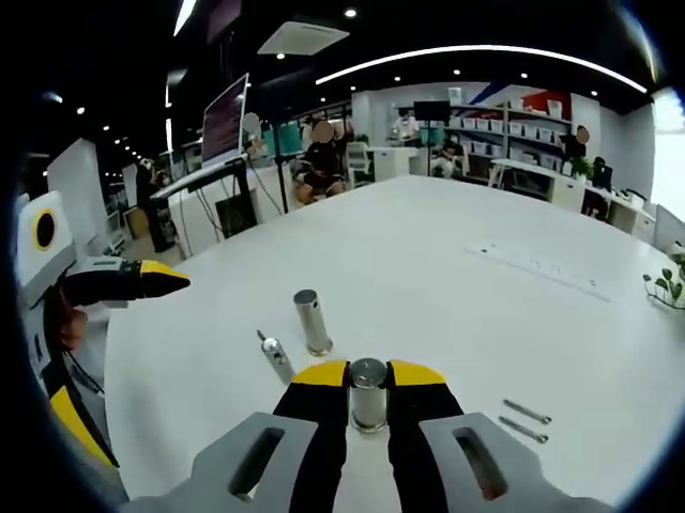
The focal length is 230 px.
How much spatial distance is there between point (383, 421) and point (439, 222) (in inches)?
16.21

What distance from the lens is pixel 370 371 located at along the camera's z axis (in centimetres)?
10.7

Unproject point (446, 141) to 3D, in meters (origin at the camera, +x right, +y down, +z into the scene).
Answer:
(1.895, -2.514, 4.018)

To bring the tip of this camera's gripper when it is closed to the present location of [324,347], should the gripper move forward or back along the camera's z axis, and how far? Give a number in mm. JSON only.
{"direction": "forward", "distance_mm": 69}

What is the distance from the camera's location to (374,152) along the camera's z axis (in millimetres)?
3279

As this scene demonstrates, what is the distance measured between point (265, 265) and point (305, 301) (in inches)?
8.39

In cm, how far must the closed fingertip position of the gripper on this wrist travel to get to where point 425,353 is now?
8.9

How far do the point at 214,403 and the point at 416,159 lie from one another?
13.230 feet

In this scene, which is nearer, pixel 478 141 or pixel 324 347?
pixel 324 347

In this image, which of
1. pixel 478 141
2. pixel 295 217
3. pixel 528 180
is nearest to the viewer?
pixel 295 217

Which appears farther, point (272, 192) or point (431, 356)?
point (272, 192)

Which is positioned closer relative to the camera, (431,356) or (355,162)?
(431,356)

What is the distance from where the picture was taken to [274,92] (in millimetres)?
1335

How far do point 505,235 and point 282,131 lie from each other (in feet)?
5.711

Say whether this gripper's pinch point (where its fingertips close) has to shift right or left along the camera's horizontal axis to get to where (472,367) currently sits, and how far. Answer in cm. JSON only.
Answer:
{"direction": "right", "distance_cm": 9.9}

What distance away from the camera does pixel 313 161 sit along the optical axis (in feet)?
7.055

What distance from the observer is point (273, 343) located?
13.2cm

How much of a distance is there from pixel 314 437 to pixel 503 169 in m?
3.802

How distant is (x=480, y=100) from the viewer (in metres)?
3.627

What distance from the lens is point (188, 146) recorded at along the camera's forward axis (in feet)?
11.259

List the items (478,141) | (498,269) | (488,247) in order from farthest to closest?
(478,141), (488,247), (498,269)

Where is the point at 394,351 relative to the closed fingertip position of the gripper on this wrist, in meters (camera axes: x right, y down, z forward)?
(0.031, 0.021, 0.070)

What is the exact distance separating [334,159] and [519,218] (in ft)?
6.820

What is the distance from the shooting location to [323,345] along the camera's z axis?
0.193 m

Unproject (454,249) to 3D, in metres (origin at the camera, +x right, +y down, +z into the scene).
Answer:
(0.161, -0.019, 0.349)

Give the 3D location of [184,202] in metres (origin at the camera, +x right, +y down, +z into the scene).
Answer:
(-1.456, -0.497, 1.467)

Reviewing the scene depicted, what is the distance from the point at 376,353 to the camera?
0.195m
